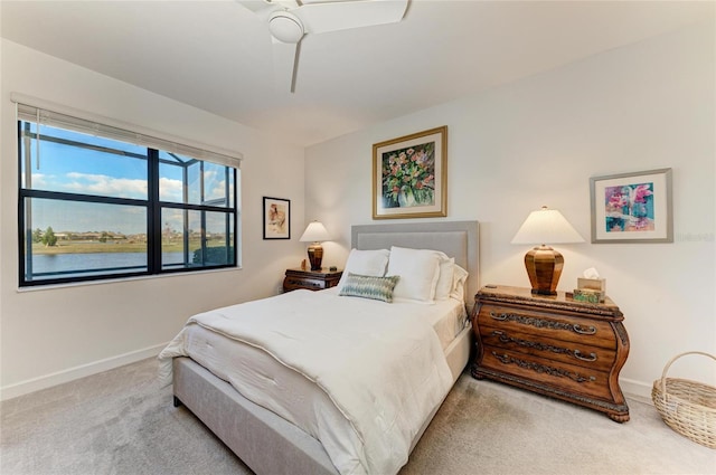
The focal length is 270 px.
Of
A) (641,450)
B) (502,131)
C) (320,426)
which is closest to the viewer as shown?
(320,426)

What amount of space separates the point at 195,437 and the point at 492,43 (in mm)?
3380

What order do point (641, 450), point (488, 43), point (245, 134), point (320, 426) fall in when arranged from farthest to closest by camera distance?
point (245, 134) → point (488, 43) → point (641, 450) → point (320, 426)

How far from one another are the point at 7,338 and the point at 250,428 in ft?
7.43

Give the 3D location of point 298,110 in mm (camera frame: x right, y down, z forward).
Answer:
(-685, -1459, 3123)

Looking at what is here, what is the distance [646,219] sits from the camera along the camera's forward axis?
205cm

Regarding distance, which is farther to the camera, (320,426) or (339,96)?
(339,96)

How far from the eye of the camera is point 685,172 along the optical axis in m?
1.95

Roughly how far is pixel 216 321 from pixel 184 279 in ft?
5.36

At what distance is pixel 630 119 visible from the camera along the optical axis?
6.95ft

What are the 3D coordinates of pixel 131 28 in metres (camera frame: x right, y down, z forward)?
(-1.59, -1.47, 1.92)

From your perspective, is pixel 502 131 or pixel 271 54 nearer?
pixel 271 54

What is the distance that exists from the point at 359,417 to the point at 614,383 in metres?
1.84

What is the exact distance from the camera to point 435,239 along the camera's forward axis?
9.74 ft

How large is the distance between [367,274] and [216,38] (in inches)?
90.1

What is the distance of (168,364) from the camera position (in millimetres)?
1953

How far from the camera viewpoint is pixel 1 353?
6.75 ft

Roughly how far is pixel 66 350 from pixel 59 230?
40.4 inches

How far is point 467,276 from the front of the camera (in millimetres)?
2719

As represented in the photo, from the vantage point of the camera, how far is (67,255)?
2.42 meters

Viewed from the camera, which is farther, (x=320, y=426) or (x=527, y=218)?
(x=527, y=218)

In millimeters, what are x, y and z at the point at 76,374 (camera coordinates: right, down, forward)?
(-2426, 1187, 2354)

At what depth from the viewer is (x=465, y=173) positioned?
113 inches
